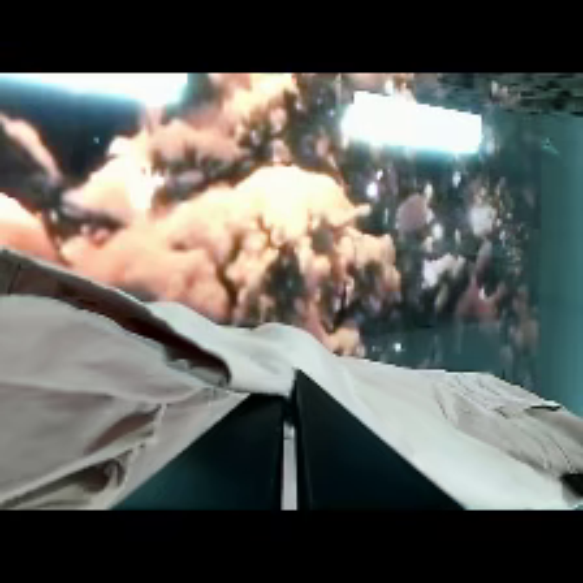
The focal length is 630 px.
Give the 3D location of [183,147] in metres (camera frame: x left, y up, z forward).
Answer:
(0.054, 0.095, 0.382)

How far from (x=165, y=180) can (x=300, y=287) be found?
128 mm

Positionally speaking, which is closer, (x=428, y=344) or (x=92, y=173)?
(x=92, y=173)

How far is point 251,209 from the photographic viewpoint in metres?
0.417

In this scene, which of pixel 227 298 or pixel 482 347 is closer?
pixel 227 298

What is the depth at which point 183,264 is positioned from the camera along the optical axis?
0.389m

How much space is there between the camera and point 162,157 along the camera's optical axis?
374 millimetres

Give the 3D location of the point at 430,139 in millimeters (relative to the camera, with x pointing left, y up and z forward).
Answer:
(-132, 136, 521)

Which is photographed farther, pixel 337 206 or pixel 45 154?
pixel 337 206

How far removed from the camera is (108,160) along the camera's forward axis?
0.353 m

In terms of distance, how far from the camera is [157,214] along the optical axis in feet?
1.230

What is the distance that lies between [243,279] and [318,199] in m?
0.087

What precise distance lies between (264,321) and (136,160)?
139 mm

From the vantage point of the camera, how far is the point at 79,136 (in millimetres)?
342

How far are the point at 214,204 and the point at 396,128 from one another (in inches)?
7.19

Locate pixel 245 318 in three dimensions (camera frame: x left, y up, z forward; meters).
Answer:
(0.017, -0.012, 0.421)

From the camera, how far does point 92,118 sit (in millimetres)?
346

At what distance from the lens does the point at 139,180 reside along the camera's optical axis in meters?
0.366

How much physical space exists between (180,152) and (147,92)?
3.9cm

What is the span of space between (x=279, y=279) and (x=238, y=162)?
85 millimetres

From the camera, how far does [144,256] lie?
37.2 centimetres
